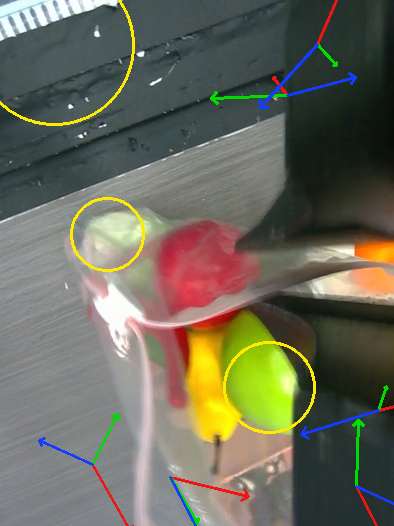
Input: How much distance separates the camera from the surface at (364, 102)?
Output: 1.2 in
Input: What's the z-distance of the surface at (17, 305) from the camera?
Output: 15.2 in
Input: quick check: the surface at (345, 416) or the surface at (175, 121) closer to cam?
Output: the surface at (345, 416)
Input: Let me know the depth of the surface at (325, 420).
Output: 1.3 in
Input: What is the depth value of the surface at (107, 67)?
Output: 12.4 in
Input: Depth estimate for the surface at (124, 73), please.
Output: 12.6 in
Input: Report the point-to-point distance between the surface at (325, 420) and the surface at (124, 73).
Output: 14.3 in
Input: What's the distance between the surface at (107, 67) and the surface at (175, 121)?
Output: 3.4 in
